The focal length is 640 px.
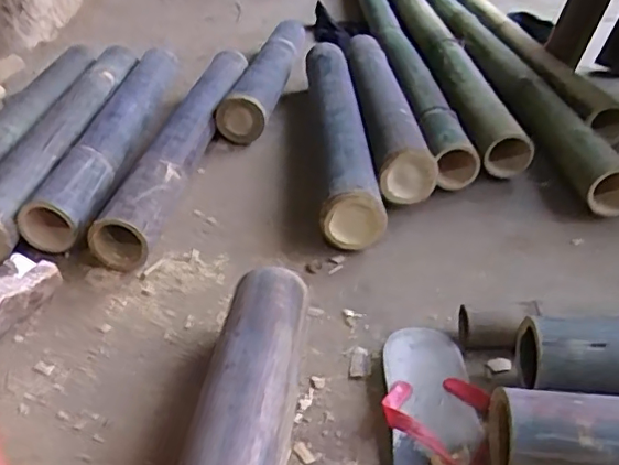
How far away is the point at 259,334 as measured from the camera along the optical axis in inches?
21.25

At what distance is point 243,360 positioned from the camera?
51.7cm

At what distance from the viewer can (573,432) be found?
450 millimetres

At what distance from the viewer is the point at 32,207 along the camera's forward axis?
743mm

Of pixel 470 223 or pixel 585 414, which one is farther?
pixel 470 223

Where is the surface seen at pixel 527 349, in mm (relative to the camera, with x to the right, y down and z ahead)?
(194, 105, 571)

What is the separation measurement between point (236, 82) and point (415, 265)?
0.54 metres

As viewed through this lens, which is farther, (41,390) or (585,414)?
(41,390)

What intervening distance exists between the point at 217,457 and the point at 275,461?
0.144 feet

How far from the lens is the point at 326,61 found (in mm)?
1060

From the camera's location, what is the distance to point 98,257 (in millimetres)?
750

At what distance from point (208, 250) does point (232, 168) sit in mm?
210

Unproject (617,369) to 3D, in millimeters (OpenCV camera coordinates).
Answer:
(249, 111, 518)

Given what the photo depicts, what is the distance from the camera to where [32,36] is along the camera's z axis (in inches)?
60.76

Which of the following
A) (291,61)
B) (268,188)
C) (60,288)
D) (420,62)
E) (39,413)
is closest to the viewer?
(39,413)

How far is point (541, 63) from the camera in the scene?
1031 millimetres

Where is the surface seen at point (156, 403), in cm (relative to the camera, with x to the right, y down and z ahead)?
(-14.1, 15.8, 58.9)

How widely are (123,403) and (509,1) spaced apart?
142.7cm

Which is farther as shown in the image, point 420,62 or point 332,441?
point 420,62

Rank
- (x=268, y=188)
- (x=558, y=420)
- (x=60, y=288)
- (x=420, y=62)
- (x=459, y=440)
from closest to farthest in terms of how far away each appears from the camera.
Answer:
(x=558, y=420) < (x=459, y=440) < (x=60, y=288) < (x=268, y=188) < (x=420, y=62)

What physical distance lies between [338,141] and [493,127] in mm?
264

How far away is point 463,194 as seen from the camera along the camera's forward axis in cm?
81.6

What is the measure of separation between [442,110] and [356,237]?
0.27 meters
